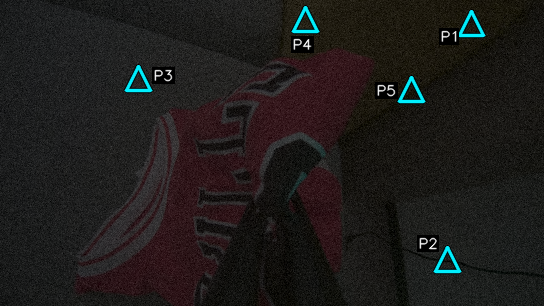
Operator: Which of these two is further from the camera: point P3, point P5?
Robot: point P5
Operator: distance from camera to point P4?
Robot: 433mm
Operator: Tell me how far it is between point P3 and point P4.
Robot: 354mm
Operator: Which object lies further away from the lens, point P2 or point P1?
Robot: point P2
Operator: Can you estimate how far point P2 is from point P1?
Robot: 775mm
